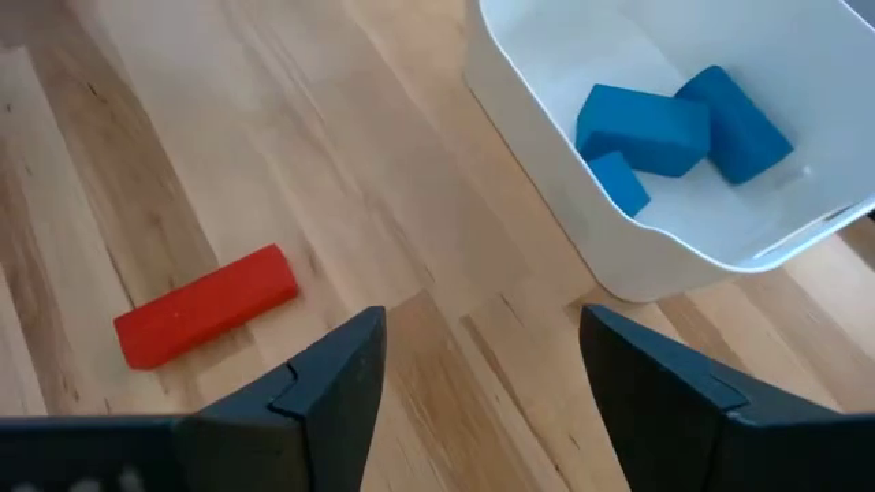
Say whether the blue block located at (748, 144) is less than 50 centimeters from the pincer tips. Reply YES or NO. YES
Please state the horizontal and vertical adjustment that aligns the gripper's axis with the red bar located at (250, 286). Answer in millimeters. 102 to the left and 34 down
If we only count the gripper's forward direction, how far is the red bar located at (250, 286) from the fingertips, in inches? 3.6
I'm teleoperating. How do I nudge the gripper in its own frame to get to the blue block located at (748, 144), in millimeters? 155 to the right, 24 up and 151 forward
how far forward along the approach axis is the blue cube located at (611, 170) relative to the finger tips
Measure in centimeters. 12.7
